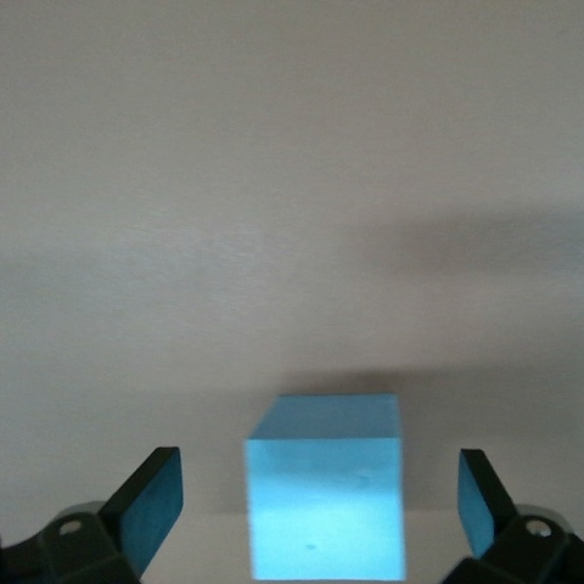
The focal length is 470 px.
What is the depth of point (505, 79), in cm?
22.3
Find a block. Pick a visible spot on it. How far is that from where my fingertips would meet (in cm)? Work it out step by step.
Where the fingertips would meet: pixel (319, 475), depth: about 16.4 cm
Block: pixel (323, 453), depth: about 18.5 cm
Forward = object depth - fingertip depth = 18.5 - 16.4 = 2.1 cm
Right of the fingertips: about 0.0 cm
Down from the fingertips: about -0.1 cm
Distance = sqrt(forward^2 + right^2 + down^2) = sqrt(2.1^2 + 0.0^2 + (-0.1)^2) = 2.1 cm
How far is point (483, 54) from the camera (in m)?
0.223
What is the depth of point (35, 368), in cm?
25.1
